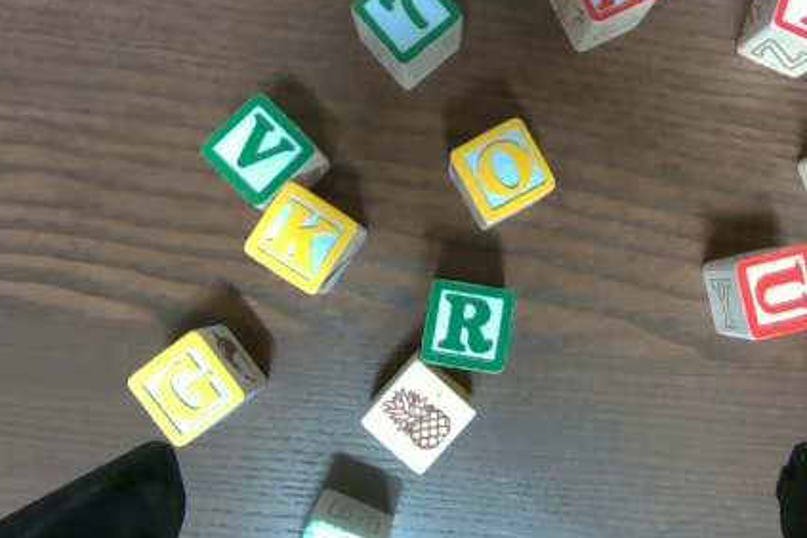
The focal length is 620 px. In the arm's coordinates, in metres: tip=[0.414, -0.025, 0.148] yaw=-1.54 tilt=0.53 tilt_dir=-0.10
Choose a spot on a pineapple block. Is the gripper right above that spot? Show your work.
Pineapple block: at (422, 411)
Where the gripper would land: (444, 379)
Error right in the image ≈ -0.008 m
Error up in the image ≈ -0.012 m
Image right, in the arm's axes = (cos(yaw), sin(yaw)) = (cos(-1.54), sin(-1.54)) = (0.031, -1.000)
Image up, in the arm's axes = (-sin(yaw), cos(yaw)) = (1.000, 0.031)
Move = error right · image right + error up · image up = -0.008 · (0.031, -1.000) + (-0.012) · (1.000, 0.031) = (-0.012, 0.008) m
Goal = tip + move = (0.414, -0.025) + (-0.012, 0.008) = (0.402, -0.017) m
Length of the move = √((-0.012)² + 0.008²) = 0.014 m
Lined up (within 0.02 m)? 0.014 < 0.02, so yes
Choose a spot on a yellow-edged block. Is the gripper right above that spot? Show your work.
Yellow-edged block: at (304, 241)
Where the gripper would land: (444, 379)
Error right in the image ≈ -0.051 m
Error up in the image ≈ 0.048 m
Image right, in the arm's axes = (cos(yaw), sin(yaw)) = (cos(-1.54), sin(-1.54)) = (0.031, -1.000)
Image up, in the arm's axes = (-sin(yaw), cos(yaw)) = (1.000, 0.031)
Move = error right · image right + error up · image up = -0.051 · (0.031, -1.000) + 0.048 · (1.000, 0.031) = (0.046, 0.052) m
Goal = tip + move = (0.414, -0.025) + (0.046, 0.052) = (0.460, 0.027) m
Length of the move = √(0.046² + 0.052²) = 0.069 m
Lined up (within 0.02 m)? 0.069 ≥ 0.02, so no
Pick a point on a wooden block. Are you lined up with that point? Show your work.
Wooden block: at (193, 384)
Where the gripper would land: (444, 379)
Error right in the image ≈ -0.087 m
Error up in the image ≈ -0.002 m
Image right, in the arm's axes = (cos(yaw), sin(yaw)) = (cos(-1.54), sin(-1.54)) = (0.031, -1.000)
Image up, in the arm's axes = (-sin(yaw), cos(yaw)) = (1.000, 0.031)
Move = error right · image right + error up · image up = -0.087 · (0.031, -1.000) + (-0.002) · (1.000, 0.031) = (-0.005, 0.087) m
Goal = tip + move = (0.414, -0.025) + (-0.005, 0.087) = (0.409, 0.062) m
Length of the move = √((-0.005)² + 0.087²) = 0.087 m
Lined up (within 0.02 m)? 0.087 ≥ 0.02, so no
